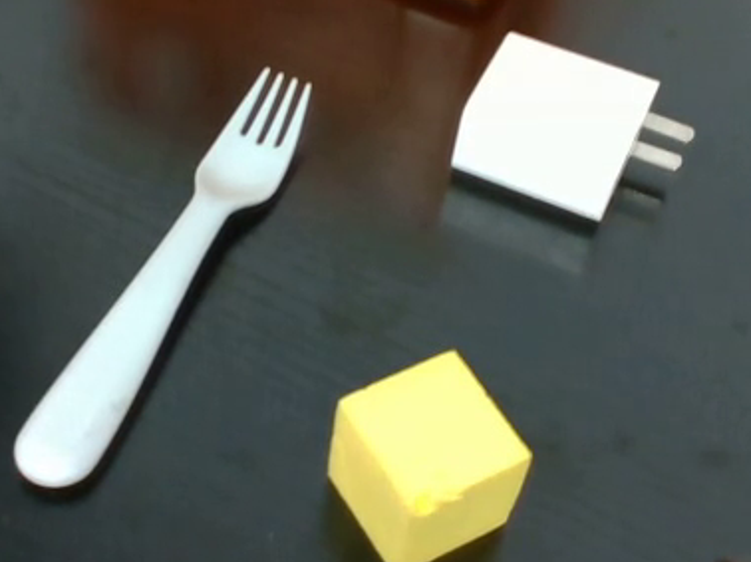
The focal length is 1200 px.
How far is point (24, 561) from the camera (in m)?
0.302
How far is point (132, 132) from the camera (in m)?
0.398
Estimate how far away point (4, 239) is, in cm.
36.6
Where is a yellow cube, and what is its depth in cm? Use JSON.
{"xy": [426, 461], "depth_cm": 28.6}
